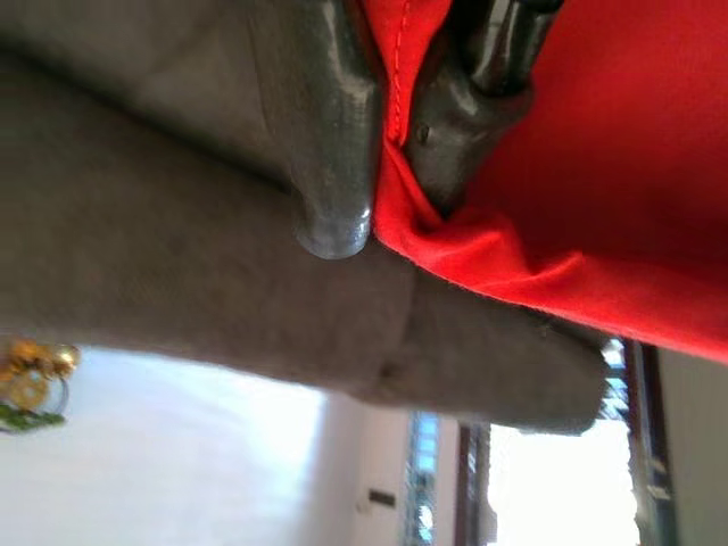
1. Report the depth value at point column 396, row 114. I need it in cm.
5.8 cm
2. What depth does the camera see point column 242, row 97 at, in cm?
44.7 cm
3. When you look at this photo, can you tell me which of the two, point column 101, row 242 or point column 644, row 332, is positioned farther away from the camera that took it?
point column 101, row 242
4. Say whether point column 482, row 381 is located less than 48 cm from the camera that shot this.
no
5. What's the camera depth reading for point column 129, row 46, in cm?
38.4 cm
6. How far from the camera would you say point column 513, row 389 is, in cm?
80.7 cm
